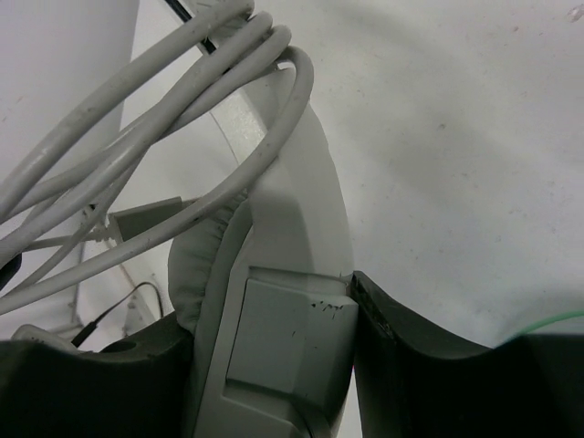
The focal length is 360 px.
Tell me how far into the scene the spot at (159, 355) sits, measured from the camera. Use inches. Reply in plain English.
Estimated at 2.5 inches.
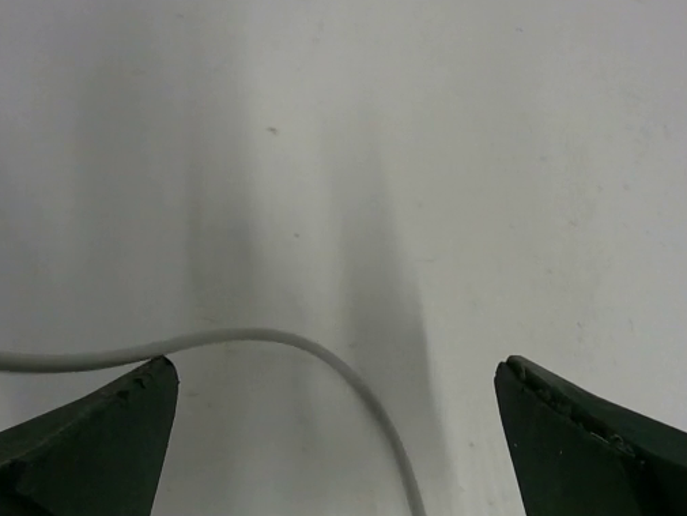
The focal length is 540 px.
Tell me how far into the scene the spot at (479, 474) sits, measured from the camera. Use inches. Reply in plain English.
Estimated at 7.7 inches.
